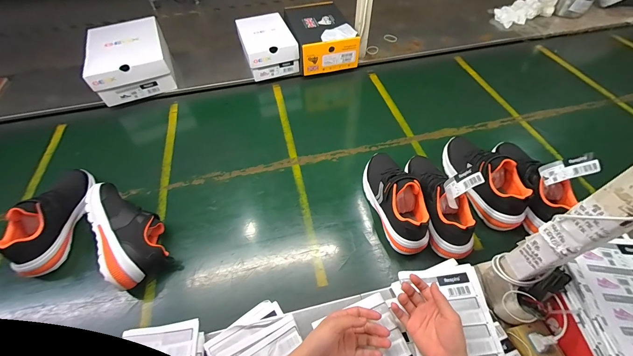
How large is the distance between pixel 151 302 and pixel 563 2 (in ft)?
5.840

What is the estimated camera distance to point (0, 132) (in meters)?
0.866

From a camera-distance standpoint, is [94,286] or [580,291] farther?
[94,286]

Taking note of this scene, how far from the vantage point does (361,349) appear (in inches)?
17.51

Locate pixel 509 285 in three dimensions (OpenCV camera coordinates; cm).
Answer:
(32.5, 18.1, 45.3)

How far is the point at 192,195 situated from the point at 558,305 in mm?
759

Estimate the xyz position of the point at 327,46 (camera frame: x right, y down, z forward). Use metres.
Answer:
(0.034, -0.432, 0.885)

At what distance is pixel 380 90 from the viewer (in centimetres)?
93.2

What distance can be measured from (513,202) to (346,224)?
35.6cm

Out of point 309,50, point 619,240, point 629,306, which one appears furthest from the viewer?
point 309,50

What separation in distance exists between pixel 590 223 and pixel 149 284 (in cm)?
72.9

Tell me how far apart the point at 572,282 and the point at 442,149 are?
0.418 meters

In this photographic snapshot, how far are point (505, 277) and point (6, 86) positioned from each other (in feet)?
5.328

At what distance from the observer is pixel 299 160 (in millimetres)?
755

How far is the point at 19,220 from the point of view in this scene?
56.3 centimetres

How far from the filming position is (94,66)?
857 mm

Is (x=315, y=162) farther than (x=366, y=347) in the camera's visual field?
Yes

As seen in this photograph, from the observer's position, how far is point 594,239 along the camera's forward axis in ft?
1.039

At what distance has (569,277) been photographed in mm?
394

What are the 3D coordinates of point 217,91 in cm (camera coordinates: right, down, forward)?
(-35.3, -30.8, 96.7)

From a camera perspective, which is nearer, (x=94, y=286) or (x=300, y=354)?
(x=300, y=354)

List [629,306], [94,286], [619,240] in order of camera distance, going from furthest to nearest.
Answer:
[94,286], [619,240], [629,306]

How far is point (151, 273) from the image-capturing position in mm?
558
